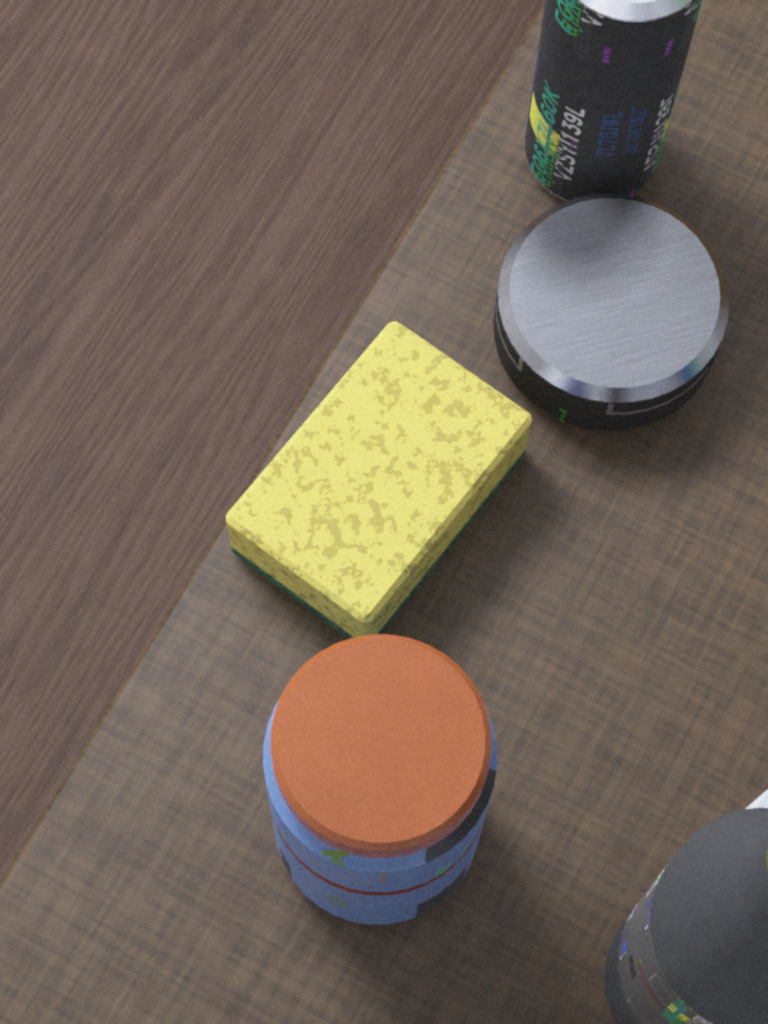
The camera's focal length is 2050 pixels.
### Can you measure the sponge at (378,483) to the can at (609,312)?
About 4.2 inches apart.

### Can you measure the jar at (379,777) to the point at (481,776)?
About 1.2 inches apart.

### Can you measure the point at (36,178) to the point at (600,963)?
About 38.6 inches apart.

